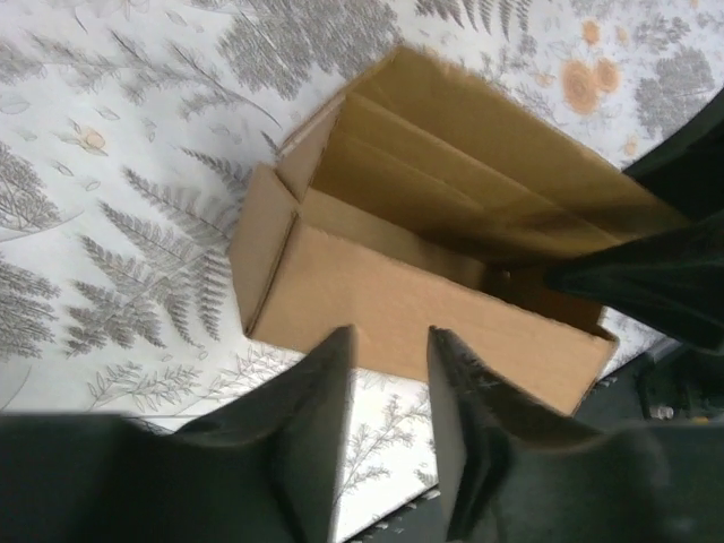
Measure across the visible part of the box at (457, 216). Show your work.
Real size: about 11.1 cm
Endpoints: (373, 369), (518, 107)
Size in the image = sqrt((518 - 373)^2 + (369 - 107)^2) = 299 px
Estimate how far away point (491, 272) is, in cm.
32.8
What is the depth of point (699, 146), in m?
0.19
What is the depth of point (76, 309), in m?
0.22
